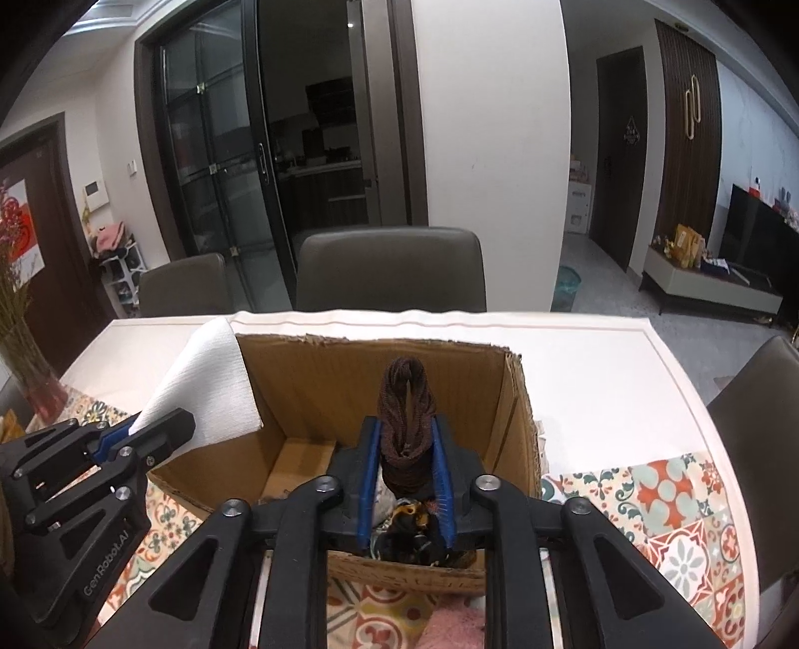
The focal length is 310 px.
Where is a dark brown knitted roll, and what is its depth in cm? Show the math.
Pixel: (406, 442)
Opposite edges: (381, 427), (431, 427)
Size in pixels = 431 - 381 = 50 px
Real size ≈ 1.8 cm
Distance = focal length * real size / size in pixels = 310 * 1.8 / 50 = 11.2 cm
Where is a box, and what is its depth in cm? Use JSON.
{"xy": [314, 388], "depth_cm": 26.0}
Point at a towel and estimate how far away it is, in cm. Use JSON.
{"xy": [206, 382], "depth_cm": 14.0}
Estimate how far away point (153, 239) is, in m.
1.366
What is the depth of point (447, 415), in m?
0.253
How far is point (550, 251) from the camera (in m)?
1.215
